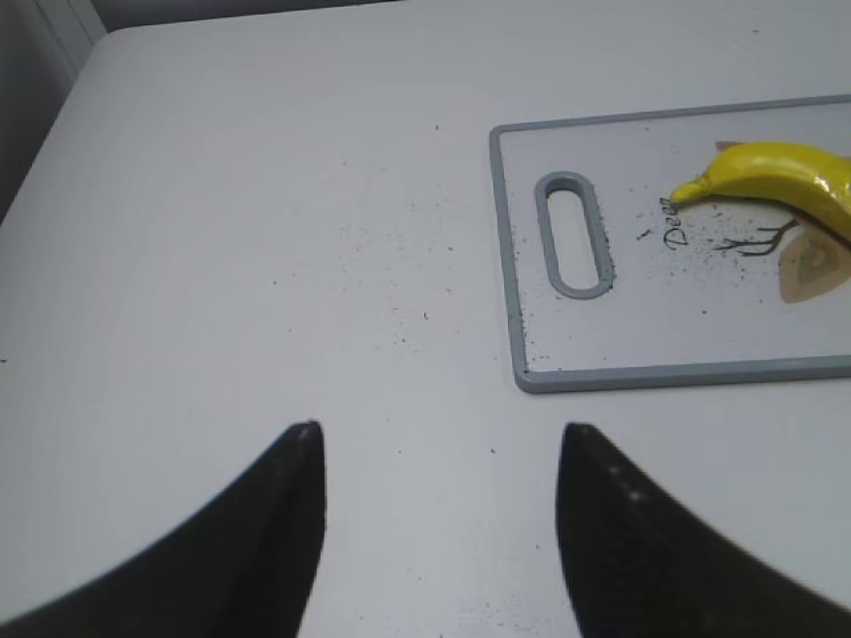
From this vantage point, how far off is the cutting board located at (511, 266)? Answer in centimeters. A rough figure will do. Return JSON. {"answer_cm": 42}
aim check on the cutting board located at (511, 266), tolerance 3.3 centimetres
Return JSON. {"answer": false}
